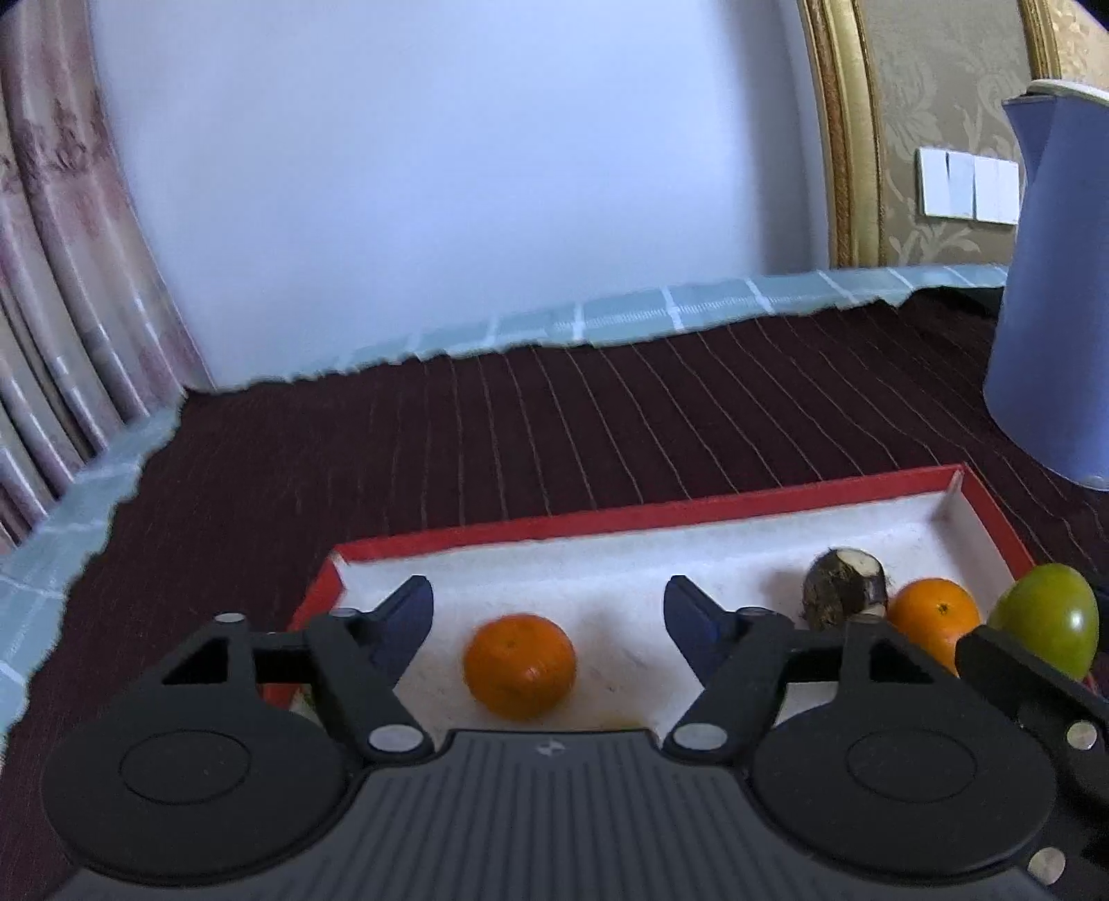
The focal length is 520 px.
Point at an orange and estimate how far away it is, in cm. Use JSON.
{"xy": [520, 665], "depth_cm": 17.9}
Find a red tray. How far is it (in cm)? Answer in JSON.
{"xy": [624, 517], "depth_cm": 22.4}
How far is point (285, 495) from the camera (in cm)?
35.6
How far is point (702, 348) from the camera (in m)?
0.387
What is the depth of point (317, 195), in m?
0.714
